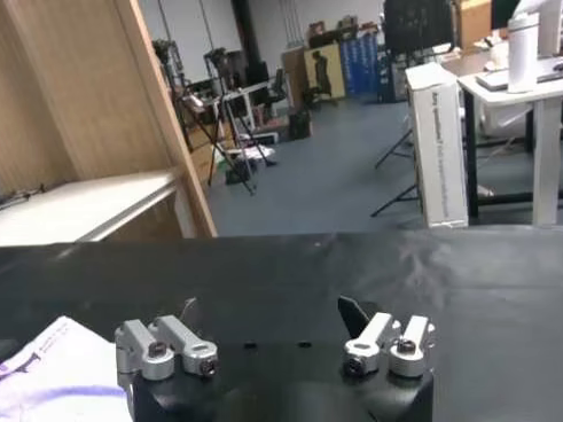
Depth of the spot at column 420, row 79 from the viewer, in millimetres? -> 1237 millimetres
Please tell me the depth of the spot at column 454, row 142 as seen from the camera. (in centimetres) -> 112.4 centimetres
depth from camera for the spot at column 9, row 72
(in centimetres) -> 166.6 centimetres
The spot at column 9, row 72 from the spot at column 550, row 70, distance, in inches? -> 84.0 inches
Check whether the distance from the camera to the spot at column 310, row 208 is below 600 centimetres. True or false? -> true
